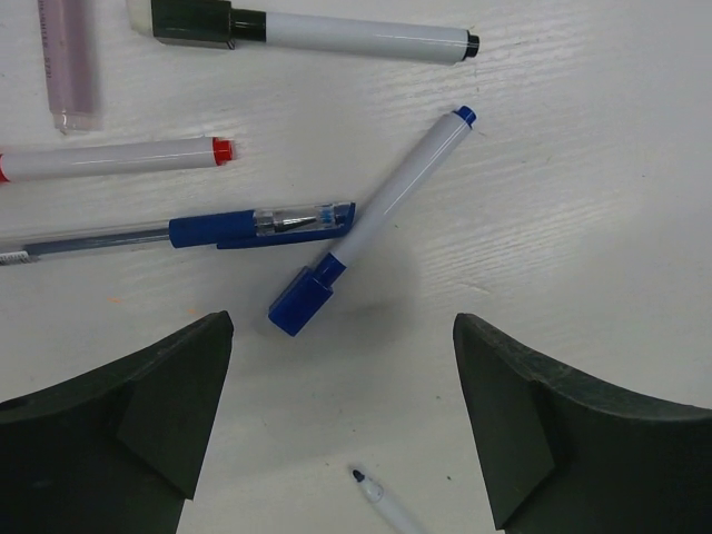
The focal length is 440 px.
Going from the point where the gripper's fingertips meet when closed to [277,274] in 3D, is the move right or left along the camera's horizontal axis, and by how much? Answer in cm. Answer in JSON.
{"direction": "left", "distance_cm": 2.5}

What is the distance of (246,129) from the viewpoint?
15.0 cm

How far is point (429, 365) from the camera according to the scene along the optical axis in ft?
0.611

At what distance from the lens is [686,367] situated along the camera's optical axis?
0.670 feet

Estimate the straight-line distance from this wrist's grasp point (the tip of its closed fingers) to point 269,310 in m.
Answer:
0.030

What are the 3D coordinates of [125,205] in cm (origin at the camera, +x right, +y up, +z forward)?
(-8.2, 2.4, 15.2)

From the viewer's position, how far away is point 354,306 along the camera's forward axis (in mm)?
174

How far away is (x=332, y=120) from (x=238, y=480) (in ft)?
0.510

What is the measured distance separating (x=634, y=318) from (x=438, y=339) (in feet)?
0.297

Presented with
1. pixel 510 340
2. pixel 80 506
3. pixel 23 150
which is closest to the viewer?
pixel 80 506

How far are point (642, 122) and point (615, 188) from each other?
26 mm

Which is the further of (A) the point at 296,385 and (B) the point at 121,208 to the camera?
(A) the point at 296,385

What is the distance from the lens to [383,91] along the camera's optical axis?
6.01 inches

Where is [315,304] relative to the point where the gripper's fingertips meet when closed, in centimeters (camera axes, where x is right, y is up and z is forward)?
(-1.0, 0.5, 1.1)

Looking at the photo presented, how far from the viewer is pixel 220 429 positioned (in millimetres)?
182

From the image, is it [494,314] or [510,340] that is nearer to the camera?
[510,340]

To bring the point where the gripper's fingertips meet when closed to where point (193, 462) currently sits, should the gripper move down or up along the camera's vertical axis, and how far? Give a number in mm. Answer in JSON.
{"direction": "down", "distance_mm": 35}

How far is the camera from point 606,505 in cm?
6.4

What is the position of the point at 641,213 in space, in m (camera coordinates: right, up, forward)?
(0.117, 0.025, 0.179)

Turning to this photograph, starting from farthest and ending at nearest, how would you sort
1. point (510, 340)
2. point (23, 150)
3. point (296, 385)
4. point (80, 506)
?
point (296, 385) > point (23, 150) > point (510, 340) > point (80, 506)

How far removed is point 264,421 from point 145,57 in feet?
0.468

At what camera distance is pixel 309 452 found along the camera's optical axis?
19.1 cm

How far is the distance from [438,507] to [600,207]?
0.511 ft

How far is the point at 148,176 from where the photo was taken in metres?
0.150

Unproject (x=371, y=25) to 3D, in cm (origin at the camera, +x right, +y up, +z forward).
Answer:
(0.4, 8.2, 14.3)

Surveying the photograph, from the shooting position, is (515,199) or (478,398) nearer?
(478,398)

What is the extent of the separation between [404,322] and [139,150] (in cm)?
11.5
